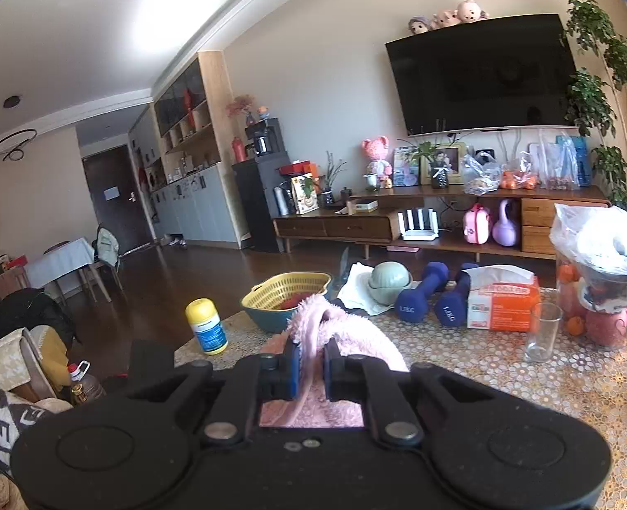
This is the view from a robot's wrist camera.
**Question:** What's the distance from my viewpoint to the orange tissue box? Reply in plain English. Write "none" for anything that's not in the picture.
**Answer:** Its depth is about 0.42m.

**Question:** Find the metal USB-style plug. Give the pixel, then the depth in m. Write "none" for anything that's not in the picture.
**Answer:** none

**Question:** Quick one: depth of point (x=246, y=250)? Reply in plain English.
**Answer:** Around 3.23m.

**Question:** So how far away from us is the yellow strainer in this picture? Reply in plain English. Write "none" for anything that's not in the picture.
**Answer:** It's about 0.71m away.

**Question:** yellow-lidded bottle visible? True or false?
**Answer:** True

